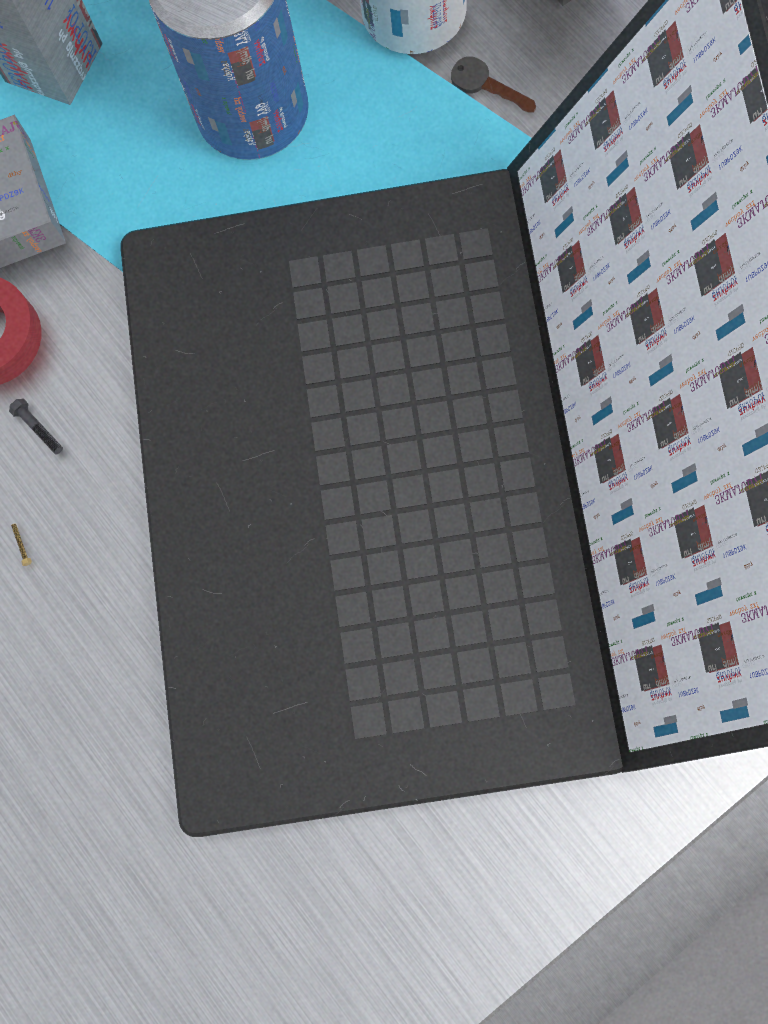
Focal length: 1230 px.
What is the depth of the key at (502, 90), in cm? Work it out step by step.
Actual span ≈ 5.5 cm
Edges: (453, 66), (535, 107)
Span in pixels = √((535 − 453)² + (107 − 66)²) = 92 px
Distance = focal length × actual span / span in pixels = 1230 × 5.5 / 92 = 73.5 cm
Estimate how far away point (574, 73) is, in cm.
71.4
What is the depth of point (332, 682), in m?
0.625
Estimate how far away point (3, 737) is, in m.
0.643
